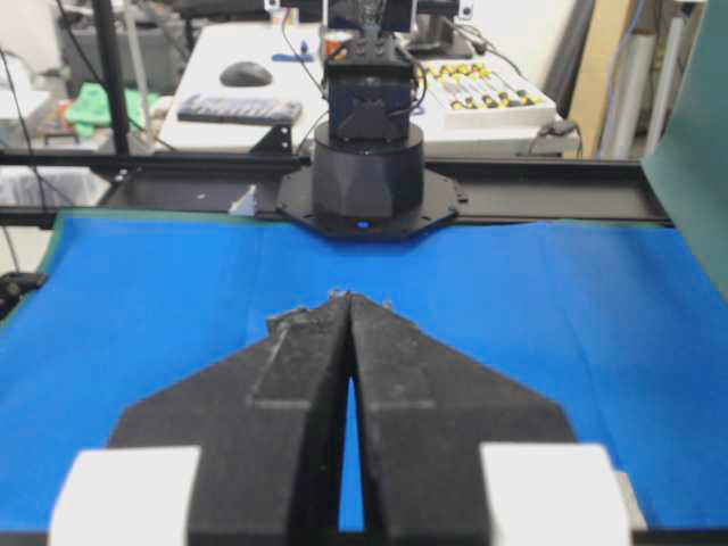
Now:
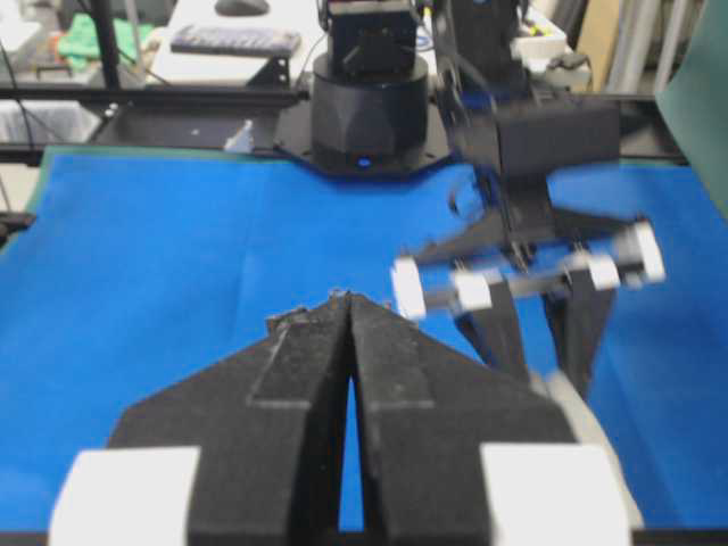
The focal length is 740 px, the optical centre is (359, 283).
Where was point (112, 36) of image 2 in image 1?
[122, 105]
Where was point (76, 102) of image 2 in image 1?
[86, 168]
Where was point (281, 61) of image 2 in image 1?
[283, 129]
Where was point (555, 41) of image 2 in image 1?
[546, 110]
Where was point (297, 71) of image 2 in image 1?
[299, 138]
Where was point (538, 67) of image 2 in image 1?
[529, 134]
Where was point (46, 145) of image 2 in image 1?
[58, 208]
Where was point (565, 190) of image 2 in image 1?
[557, 250]
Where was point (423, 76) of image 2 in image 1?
[419, 143]
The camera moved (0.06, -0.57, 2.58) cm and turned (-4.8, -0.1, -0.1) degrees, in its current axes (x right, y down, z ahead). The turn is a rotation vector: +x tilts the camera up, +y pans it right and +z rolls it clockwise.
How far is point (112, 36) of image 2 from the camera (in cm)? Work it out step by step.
Same point in image 1: (122, 105)
Lens distortion: small
Corrected for the turn = (122, 105) rotated by (4.8, 0.1, 0.1) degrees = (118, 38)
Disparity in x = 118 − 112 = 6 px, too small to triangulate
Depth by eye ≈ 89.7 cm
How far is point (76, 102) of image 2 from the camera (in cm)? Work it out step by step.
Same point in image 1: (86, 168)
Lens distortion: small
Corrected for the turn = (86, 168) rotated by (4.8, 0.1, 0.1) degrees = (83, 103)
Disparity in x = 83 − 76 = 7 px, too small to triangulate
Depth by eye ≈ 92.9 cm
